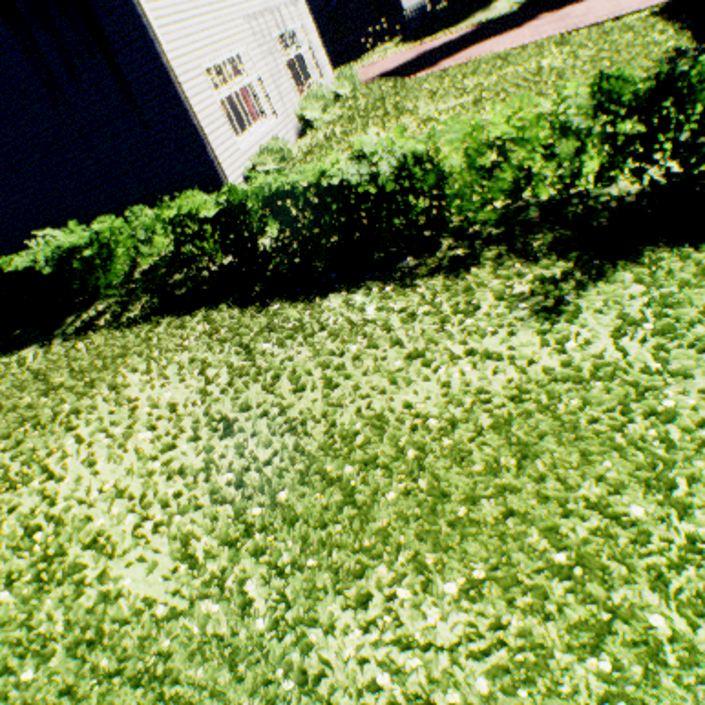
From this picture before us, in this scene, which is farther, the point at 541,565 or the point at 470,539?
the point at 470,539

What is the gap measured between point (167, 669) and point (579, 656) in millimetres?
2474

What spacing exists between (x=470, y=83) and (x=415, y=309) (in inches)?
499

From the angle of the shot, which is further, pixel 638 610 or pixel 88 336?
pixel 88 336

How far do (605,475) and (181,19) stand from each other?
495 inches

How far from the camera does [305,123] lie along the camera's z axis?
16.8 metres

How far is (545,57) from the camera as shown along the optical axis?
16.6 meters

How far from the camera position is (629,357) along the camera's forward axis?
5.40 metres

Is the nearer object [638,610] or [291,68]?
[638,610]

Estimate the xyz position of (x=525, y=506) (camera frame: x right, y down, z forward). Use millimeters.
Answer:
(1133, 1026, 4240)

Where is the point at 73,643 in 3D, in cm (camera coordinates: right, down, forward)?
(-203, 210, 414)

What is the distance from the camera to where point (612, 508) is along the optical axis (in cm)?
411

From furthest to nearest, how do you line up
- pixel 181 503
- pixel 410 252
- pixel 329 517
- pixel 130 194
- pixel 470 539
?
1. pixel 130 194
2. pixel 410 252
3. pixel 181 503
4. pixel 329 517
5. pixel 470 539

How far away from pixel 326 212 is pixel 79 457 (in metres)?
4.62

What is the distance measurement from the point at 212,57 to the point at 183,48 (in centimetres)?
119

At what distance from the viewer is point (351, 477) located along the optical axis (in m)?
4.90

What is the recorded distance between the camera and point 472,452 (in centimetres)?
485

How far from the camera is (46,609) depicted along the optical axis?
15.0 ft

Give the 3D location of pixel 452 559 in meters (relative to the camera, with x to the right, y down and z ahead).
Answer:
(0.62, 1.34, 4.04)

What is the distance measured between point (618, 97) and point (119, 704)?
750cm

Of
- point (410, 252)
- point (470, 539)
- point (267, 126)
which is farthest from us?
point (267, 126)

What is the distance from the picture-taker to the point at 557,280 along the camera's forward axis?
656 cm

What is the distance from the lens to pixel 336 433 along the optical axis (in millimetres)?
5460
